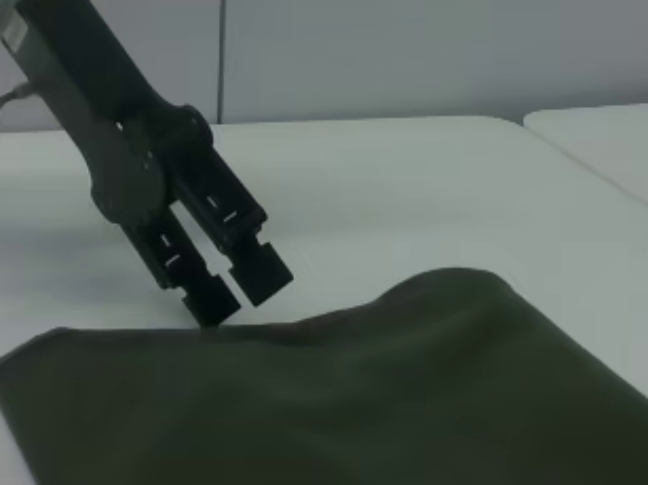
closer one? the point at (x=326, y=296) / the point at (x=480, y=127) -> the point at (x=326, y=296)
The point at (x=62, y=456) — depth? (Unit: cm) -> roughly 46.8 cm
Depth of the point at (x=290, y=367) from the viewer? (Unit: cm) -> roughly 52.9 cm
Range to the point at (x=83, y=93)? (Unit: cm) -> roughly 52.3 cm
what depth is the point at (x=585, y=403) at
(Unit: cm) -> roughly 50.8 cm
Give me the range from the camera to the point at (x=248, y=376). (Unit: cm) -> roughly 51.4 cm
